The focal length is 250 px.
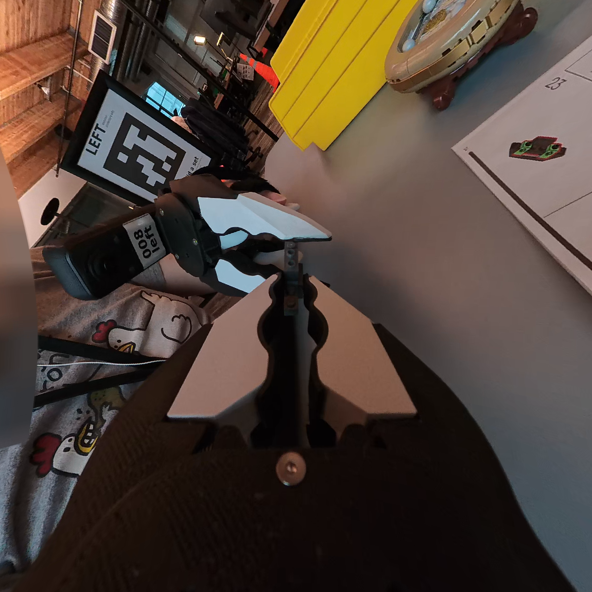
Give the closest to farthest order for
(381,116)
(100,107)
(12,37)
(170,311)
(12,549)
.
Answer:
1. (12,549)
2. (381,116)
3. (170,311)
4. (100,107)
5. (12,37)

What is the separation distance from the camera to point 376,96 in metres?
0.319

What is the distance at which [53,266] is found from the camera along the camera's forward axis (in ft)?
0.521

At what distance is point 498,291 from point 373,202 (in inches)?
5.74

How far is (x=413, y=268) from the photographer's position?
0.609ft

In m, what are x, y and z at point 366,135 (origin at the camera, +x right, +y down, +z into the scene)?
(0.086, -0.196, 0.303)

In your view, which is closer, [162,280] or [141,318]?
[141,318]

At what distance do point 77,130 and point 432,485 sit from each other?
0.875 meters

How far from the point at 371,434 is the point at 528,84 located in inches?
9.88

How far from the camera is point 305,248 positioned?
1.033ft

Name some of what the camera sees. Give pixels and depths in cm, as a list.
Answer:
- round tan model (448,48): 17.6 cm
- yellow bin (326,73): 29.2 cm
- assembly (290,281): 13.8 cm

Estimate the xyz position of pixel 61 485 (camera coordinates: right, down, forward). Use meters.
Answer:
(-0.219, 0.177, 0.232)

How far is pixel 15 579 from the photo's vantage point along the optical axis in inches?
7.94

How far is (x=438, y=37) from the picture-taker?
0.582ft

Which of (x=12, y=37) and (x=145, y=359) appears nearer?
(x=145, y=359)

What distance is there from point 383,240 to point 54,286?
412 millimetres

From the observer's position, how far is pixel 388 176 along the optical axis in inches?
9.63

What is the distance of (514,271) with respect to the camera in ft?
0.448
